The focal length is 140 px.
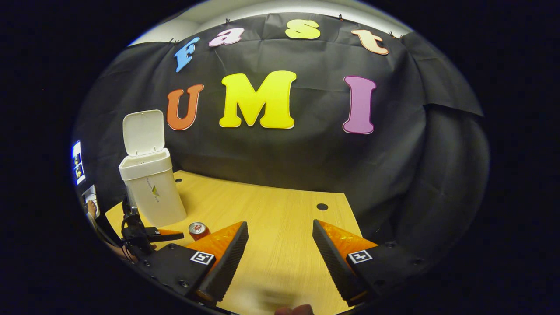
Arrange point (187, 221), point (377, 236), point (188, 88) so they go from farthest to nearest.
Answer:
point (377, 236)
point (188, 88)
point (187, 221)

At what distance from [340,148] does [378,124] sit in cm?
23.5

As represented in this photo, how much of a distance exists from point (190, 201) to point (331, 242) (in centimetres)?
67.4

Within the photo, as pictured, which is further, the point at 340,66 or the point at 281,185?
the point at 281,185

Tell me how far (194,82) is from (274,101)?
48.6cm

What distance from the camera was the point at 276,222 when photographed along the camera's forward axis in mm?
500

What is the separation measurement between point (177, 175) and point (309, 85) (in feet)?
3.254

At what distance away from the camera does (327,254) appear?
8.9 cm

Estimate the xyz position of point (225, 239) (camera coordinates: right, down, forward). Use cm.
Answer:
(-5.0, 7.9, 9.9)

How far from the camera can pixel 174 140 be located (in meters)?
0.670

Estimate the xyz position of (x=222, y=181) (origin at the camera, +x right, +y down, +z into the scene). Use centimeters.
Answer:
(-34.8, 13.1, 76.7)

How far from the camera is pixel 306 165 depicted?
25.74 inches

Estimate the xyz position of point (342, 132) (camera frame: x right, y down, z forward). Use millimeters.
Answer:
(263, -145, 556)

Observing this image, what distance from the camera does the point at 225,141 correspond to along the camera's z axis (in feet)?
2.123

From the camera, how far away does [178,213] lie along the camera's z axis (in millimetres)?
394

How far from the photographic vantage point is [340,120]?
0.534 m

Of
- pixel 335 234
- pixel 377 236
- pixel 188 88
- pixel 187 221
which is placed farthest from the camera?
pixel 377 236

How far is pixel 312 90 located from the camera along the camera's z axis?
1.678 feet

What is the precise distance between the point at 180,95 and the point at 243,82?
1.317 feet

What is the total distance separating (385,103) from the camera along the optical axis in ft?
1.545

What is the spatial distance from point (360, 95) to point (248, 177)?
2.359 feet

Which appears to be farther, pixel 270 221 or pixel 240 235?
pixel 270 221
